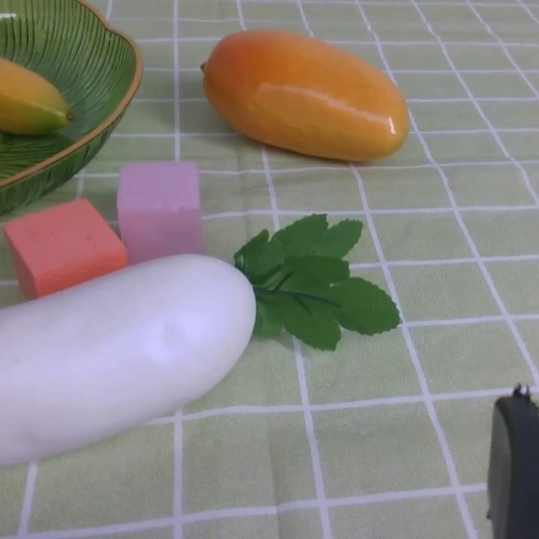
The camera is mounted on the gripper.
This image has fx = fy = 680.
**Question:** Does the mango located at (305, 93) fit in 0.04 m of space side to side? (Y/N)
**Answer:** N

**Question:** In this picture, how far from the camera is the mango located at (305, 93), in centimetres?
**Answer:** I'd estimate 35 cm.

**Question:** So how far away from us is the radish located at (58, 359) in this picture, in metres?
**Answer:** Roughly 0.20 m.

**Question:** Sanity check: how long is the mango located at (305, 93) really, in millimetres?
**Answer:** Estimated 118 mm.

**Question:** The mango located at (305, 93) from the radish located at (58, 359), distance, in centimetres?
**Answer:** They're about 21 cm apart.

